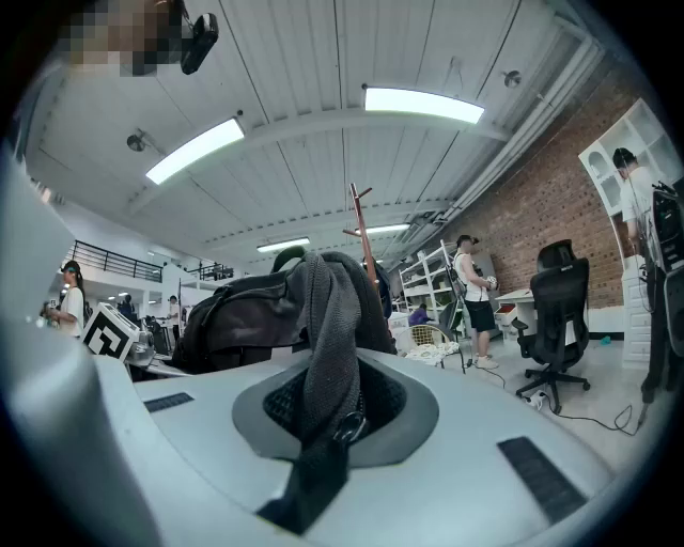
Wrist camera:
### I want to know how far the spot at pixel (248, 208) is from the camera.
It's 251.5 centimetres away.

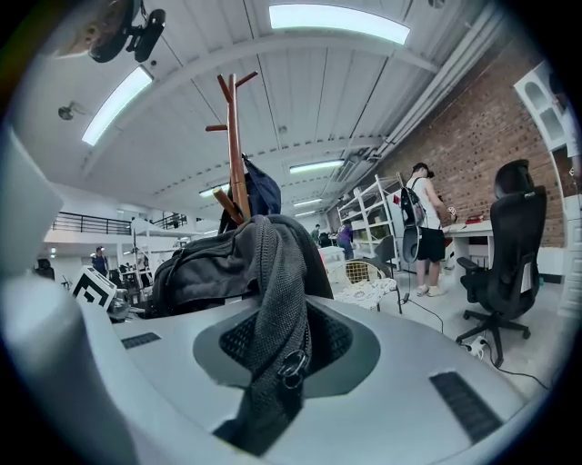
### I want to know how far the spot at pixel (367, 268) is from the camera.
It's 140.2 centimetres away.

